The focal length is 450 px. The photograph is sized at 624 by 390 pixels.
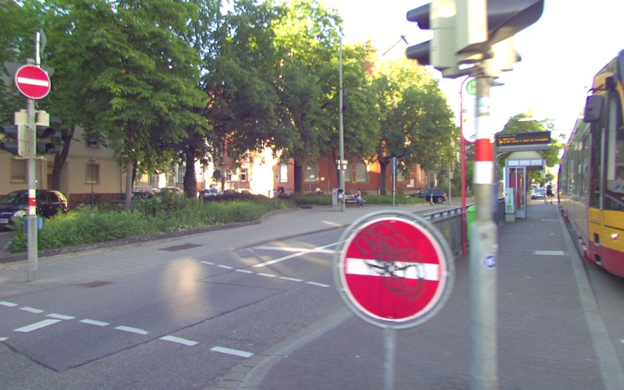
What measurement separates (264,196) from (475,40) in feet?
68.4

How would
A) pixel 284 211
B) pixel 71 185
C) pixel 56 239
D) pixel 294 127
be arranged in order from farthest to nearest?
pixel 71 185 → pixel 294 127 → pixel 284 211 → pixel 56 239

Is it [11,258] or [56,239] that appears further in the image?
[56,239]

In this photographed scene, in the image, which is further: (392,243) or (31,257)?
(392,243)

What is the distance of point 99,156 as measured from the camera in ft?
121

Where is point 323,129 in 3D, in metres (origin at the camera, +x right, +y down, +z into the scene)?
(0.70, -4.24, 30.02)

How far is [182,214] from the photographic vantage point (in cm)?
1502

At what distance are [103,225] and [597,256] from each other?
10.8 metres

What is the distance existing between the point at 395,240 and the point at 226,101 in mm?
12124

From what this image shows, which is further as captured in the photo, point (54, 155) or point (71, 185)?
point (71, 185)

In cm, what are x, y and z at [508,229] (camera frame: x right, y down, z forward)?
(537, 92, 1314)

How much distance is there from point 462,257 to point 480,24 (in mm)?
6312

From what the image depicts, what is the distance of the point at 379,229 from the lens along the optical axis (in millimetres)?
15184

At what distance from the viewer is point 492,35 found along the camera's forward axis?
2.63 meters

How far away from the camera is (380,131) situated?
34677mm

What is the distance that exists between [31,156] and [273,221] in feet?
79.4

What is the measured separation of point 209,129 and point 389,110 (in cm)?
2111

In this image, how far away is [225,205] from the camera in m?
16.8

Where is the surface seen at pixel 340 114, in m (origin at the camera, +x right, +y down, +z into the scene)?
(1.94, -5.38, 31.33)

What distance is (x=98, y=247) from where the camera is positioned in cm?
1068

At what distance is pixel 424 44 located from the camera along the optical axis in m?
3.18

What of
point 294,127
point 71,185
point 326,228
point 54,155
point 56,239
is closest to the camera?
point 56,239

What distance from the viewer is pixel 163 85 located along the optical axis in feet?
45.4
